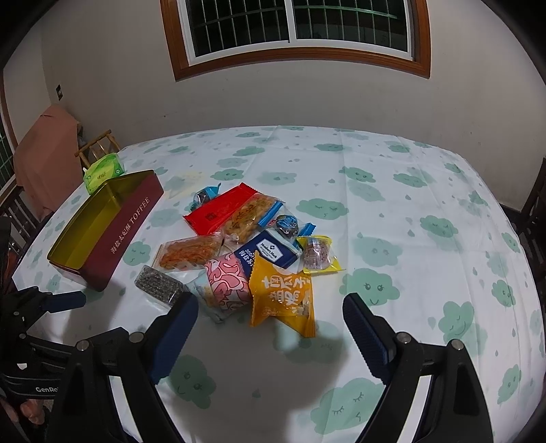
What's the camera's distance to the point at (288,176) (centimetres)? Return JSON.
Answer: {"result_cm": 34.9}
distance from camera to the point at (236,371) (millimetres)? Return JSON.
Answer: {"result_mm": 155}
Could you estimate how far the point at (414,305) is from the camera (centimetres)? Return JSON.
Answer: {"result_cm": 17.0}
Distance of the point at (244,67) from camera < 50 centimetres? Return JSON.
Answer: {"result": false}
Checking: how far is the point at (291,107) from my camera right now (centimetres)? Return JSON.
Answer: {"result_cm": 103.6}
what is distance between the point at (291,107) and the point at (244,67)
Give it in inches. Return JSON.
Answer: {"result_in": 14.7}
